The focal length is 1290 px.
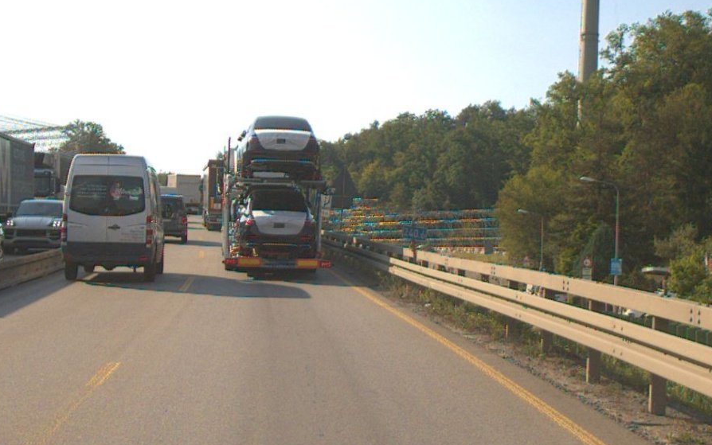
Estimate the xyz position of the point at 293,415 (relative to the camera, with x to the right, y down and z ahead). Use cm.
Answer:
(-46, 137, 953)

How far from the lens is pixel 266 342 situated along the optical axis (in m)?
15.0

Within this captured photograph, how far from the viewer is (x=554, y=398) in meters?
10.8

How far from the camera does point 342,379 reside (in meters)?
11.8

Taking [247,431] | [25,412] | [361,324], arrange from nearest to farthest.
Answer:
[247,431], [25,412], [361,324]

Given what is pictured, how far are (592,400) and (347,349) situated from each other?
3.99m

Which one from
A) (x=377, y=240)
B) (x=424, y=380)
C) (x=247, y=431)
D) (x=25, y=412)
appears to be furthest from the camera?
(x=377, y=240)

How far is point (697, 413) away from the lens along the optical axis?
1052cm

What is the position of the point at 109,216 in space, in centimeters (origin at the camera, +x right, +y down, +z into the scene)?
(-508, -11, 2634)

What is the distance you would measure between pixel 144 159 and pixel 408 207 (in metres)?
5.71

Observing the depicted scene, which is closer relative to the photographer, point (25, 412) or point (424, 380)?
point (25, 412)

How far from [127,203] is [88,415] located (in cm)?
1726

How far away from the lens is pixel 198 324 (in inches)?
681

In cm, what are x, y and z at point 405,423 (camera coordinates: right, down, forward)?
(36, 139, 937)

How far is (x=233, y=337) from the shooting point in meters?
15.4

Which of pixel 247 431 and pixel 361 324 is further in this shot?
pixel 361 324

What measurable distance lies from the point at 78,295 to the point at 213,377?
11251 millimetres

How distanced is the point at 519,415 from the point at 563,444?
4.21 feet

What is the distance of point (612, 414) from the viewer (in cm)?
993

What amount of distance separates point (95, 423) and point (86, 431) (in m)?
0.32

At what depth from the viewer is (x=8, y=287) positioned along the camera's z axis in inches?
958

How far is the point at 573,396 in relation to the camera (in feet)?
35.9

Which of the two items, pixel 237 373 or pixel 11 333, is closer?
pixel 237 373
